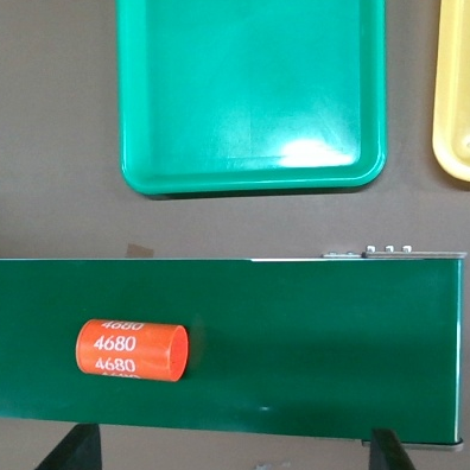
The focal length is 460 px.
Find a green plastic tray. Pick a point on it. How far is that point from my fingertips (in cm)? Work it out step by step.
Where the fingertips would meet: pixel (239, 437), depth ≈ 16.4 cm
Green plastic tray: pixel (252, 83), depth ≈ 44.7 cm
Forward = object depth − fingertip depth = 44.7 − 16.4 = 28.3 cm
Right of the fingertips ≈ -0.7 cm
Down from the fingertips ≈ -24.2 cm
Straight-line distance = √(forward² + right² + down²) = √(28.3² + (-0.7)² + (-24.2)²) = 37.2 cm
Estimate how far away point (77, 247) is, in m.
0.49
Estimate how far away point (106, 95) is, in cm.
47.2
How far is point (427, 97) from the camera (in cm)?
42.2
